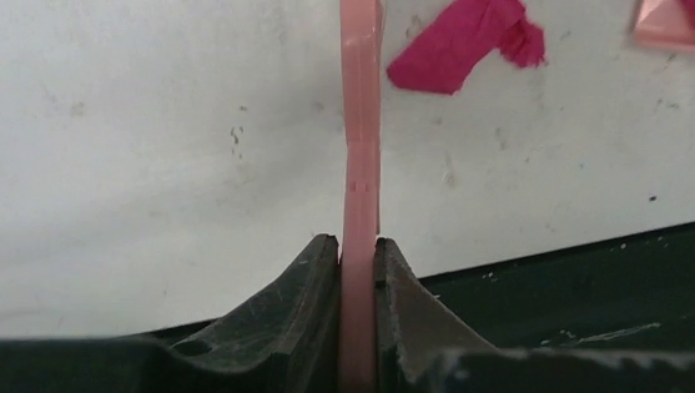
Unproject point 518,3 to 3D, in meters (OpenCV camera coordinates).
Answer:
(0.092, -0.104, 0.282)

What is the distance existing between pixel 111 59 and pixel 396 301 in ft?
0.816

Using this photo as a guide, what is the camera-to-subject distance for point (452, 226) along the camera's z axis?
12.79 inches

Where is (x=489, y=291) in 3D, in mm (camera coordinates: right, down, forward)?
(90, 60, 339)

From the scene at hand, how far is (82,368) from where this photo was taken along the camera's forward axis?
0.113ft

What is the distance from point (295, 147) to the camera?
1.001 ft

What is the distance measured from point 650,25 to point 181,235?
0.293 m

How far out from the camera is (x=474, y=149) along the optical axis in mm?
310

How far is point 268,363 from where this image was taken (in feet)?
0.209

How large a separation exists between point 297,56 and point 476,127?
0.108 meters

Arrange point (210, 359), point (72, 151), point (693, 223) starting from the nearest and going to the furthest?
point (210, 359) → point (72, 151) → point (693, 223)

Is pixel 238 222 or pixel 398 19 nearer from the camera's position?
pixel 398 19

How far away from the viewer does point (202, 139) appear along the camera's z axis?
0.988 ft

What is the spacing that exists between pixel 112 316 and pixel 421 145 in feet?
0.693

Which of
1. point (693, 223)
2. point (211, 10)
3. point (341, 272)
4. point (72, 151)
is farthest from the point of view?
point (693, 223)

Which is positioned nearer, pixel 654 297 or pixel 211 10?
pixel 211 10

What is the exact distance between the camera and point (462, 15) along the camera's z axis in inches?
11.15

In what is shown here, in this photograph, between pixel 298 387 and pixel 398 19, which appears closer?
pixel 298 387

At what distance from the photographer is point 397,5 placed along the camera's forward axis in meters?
0.283

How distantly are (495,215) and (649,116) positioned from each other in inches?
4.23

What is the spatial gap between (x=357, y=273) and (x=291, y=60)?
0.194 metres

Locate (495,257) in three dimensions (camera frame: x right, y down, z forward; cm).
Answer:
(9.3, 3.8, 33.3)

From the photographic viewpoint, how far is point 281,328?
0.277 feet
